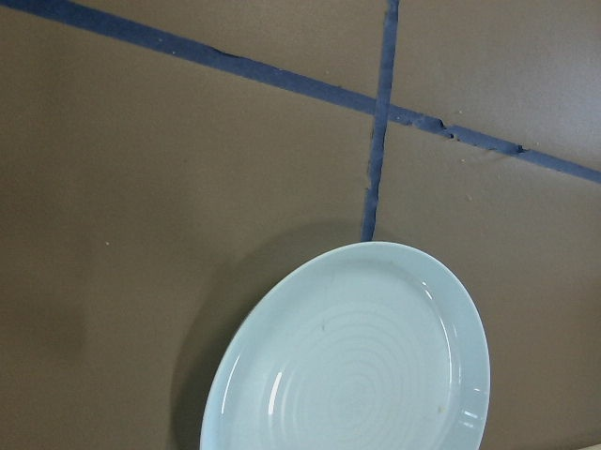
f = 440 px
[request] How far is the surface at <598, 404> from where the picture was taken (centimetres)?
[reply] The depth is 38.0 cm.
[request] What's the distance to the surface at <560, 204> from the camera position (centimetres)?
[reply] Maybe 34.0 cm.
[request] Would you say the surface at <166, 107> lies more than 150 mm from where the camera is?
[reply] Yep
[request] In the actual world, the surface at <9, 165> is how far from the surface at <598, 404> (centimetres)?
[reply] Estimated: 46.5 cm.
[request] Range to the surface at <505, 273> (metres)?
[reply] Around 0.314 m.
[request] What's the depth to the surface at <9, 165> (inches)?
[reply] The surface at <9, 165> sits about 6.8 in away.
